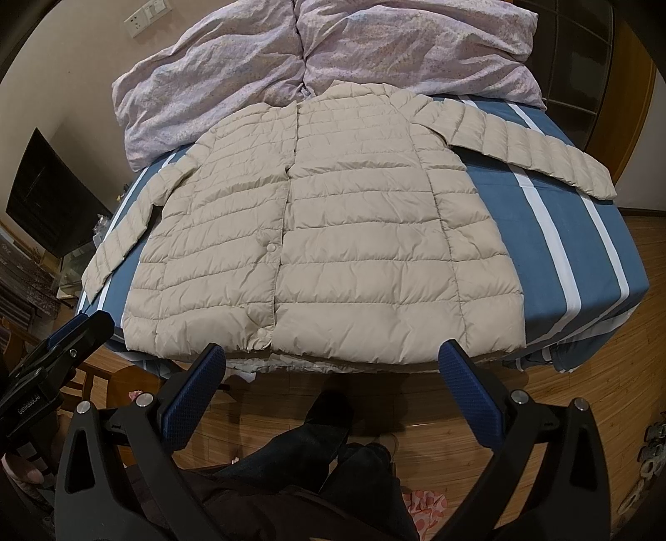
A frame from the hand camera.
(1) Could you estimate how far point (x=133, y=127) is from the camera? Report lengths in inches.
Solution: It's 19.4 in away.
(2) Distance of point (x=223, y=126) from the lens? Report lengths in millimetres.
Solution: 482 mm or so.
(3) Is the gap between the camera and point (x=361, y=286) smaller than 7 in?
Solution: no
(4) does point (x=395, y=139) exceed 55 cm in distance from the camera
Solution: no
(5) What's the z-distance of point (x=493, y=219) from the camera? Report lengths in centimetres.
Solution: Its depth is about 26.1 cm.
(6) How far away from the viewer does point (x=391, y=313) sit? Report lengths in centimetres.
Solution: That's 23.5 cm.
